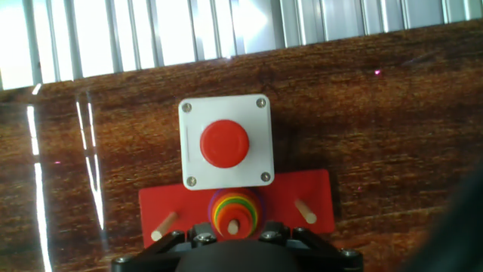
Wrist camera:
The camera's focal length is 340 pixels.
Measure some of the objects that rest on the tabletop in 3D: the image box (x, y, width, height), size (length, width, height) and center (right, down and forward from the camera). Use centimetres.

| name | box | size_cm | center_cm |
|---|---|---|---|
| white box red button | [178, 94, 96, 96] | [7.0, 7.0, 9.9] | [-1.1, 0.5, 28.4] |

